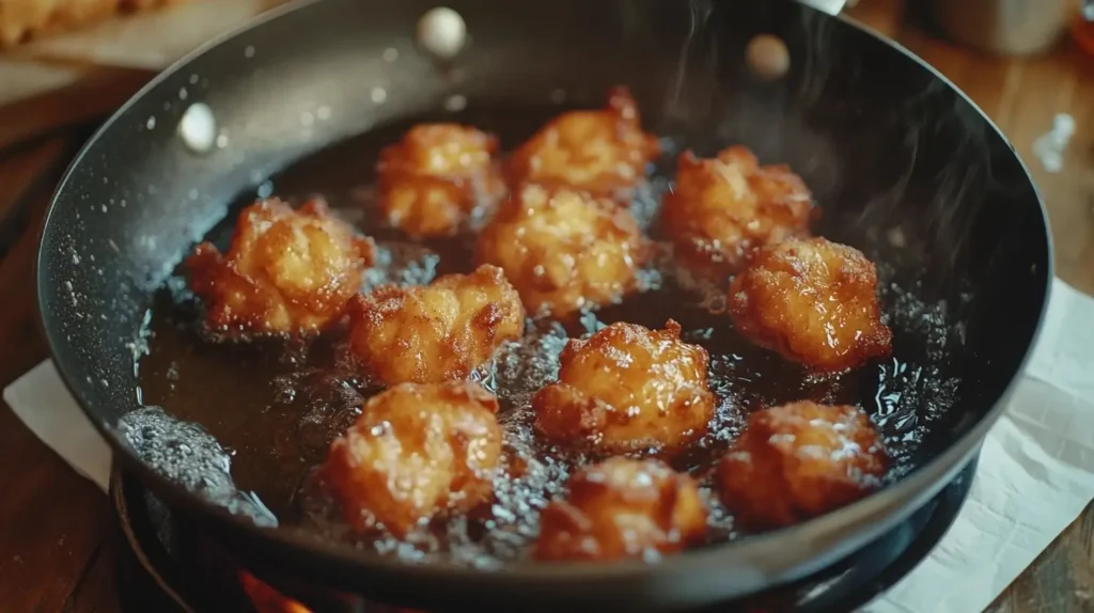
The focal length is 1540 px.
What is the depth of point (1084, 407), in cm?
44.2
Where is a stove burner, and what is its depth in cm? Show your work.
Location: (216, 576)
Opposite edges: (118, 556), (924, 556)
Span in pixels = 924 - 118 = 806 px
True span ≈ 21.0 cm
Distance from the camera = focal length * true span / span in pixels = 1540 * 21.0 / 806 = 40.1 cm
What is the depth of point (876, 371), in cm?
43.6
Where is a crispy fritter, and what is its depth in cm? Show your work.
Location: (280, 271)
Opposite edges: (197, 295), (372, 245)
Span in pixels = sqrt((372 - 197)^2 + (295 - 245)^2) = 182 px
True span ≈ 5.4 cm
Distance from the camera = focal length * true span / span in pixels = 1540 * 5.4 / 182 = 45.7 cm
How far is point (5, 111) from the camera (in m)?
0.543
